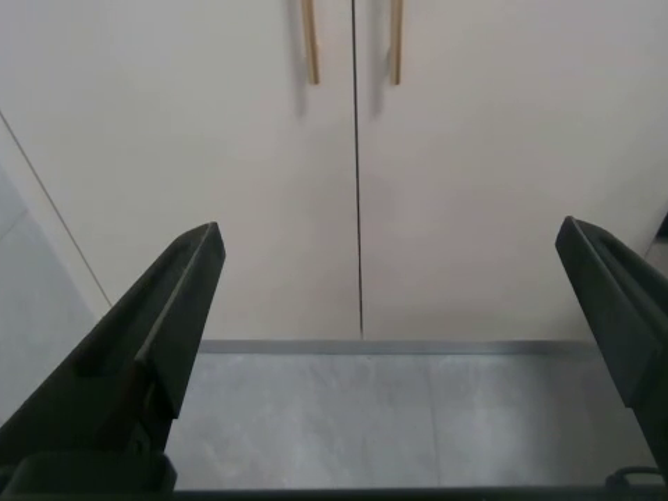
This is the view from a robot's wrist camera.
Please report the distance between the lens and the grey floor tiles near (x=331, y=416).
762mm

Please report the distance between the lens and the spot at (x=150, y=167).
551mm

Please report the distance between the lens and the spot at (x=604, y=212).
560mm

